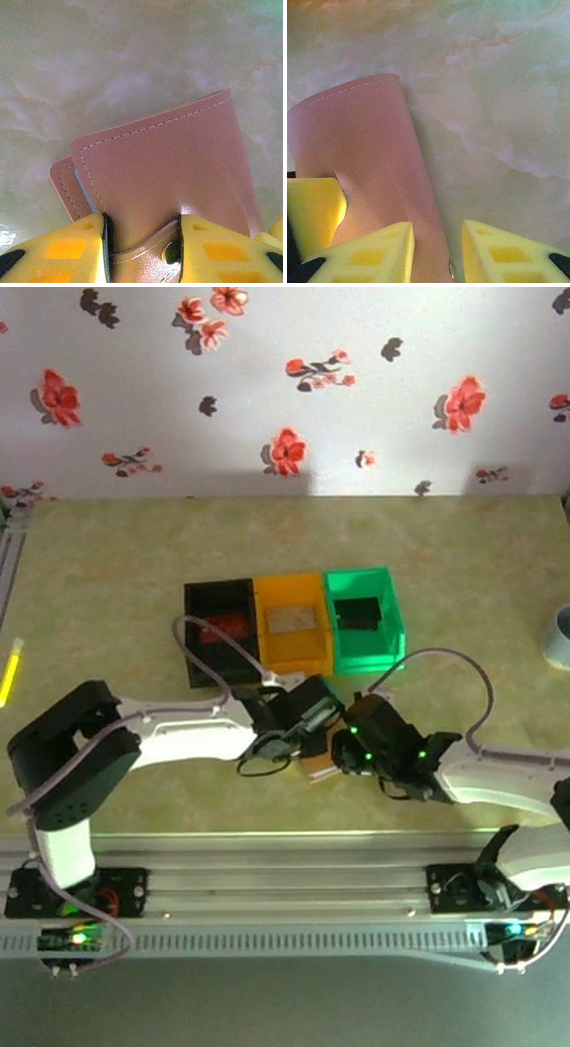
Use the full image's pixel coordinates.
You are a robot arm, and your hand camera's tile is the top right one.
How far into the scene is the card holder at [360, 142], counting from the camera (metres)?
about 0.103 metres
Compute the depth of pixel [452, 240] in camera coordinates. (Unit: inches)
about 3.9 inches
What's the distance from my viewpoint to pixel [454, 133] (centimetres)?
about 10.4 centimetres
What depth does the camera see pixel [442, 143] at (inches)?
about 4.2 inches
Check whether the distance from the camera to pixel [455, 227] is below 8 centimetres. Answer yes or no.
no
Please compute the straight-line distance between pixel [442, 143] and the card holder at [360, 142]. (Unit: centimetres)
about 3.7 centimetres
